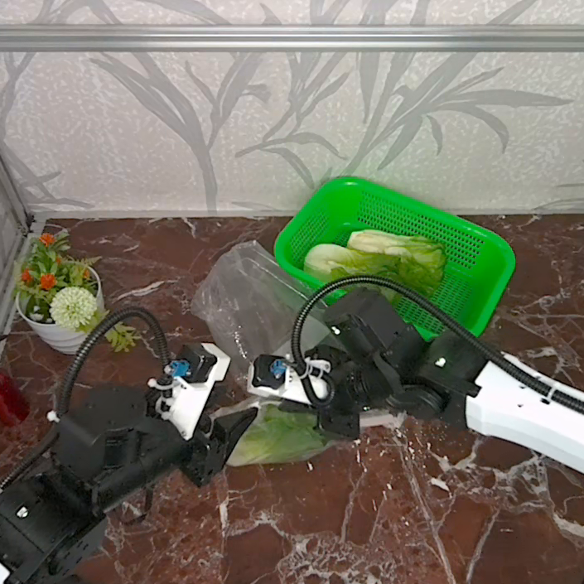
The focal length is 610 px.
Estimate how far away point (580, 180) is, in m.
1.212
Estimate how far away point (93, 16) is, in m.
0.948
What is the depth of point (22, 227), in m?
1.251
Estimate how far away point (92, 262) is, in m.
0.981
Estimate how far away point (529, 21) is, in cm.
96.4
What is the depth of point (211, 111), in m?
1.087
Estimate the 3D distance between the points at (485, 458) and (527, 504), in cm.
8.1
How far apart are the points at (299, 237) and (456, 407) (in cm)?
60.6
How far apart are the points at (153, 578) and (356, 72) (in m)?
0.830
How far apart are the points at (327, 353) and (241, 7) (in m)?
0.571
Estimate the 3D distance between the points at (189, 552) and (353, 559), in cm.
22.2
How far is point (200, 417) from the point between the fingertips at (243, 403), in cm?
10.5
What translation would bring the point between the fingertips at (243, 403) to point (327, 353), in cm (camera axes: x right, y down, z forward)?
9.7, -5.9, -0.2
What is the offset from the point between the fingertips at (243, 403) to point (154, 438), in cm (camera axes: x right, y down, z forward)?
-8.1, 1.1, -10.6
